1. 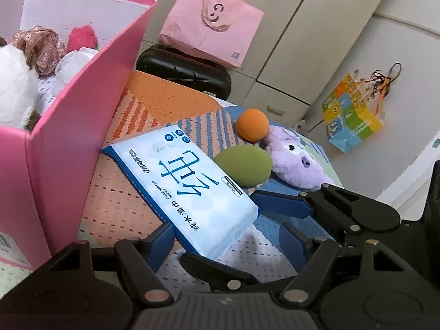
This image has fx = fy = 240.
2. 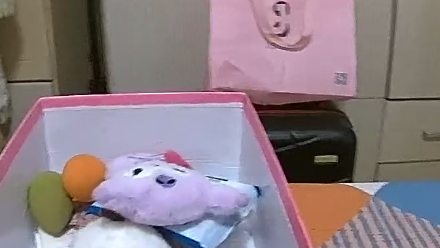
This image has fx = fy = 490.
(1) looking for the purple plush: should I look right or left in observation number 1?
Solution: Right.
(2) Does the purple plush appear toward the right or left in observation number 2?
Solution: Left.
